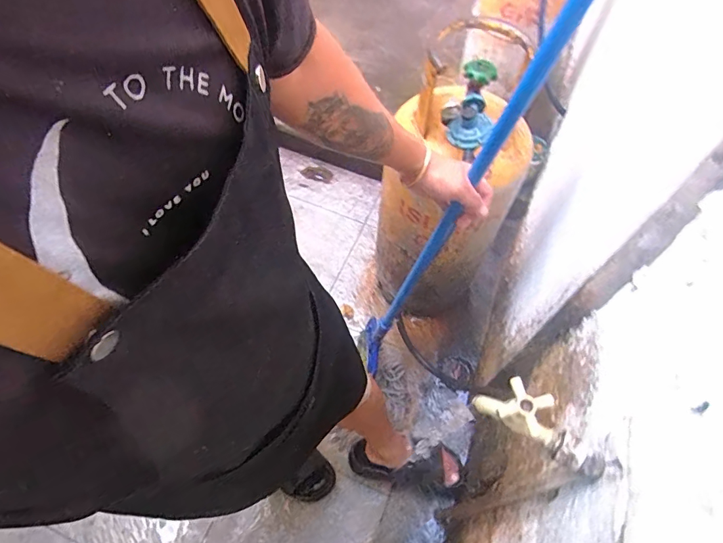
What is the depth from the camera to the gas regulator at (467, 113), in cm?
79.3
